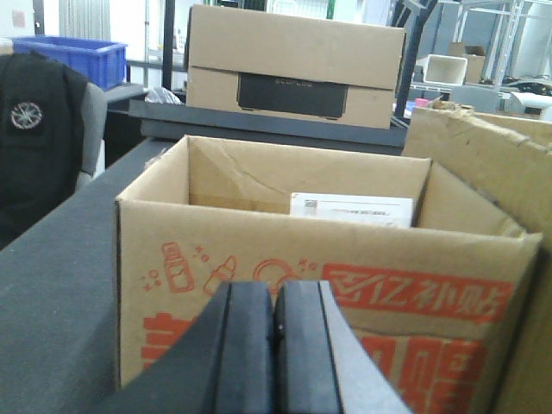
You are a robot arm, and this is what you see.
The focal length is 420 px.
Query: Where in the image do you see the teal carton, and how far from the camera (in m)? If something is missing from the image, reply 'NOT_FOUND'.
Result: NOT_FOUND
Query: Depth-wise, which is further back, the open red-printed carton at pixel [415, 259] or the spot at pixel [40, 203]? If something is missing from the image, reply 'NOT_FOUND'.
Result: spot at pixel [40, 203]
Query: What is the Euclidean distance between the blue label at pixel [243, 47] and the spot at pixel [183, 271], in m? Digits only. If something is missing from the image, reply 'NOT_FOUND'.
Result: NOT_FOUND
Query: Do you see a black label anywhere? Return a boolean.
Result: True
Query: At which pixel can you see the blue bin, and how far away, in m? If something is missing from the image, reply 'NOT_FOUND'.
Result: [68, 56], 1.276 meters
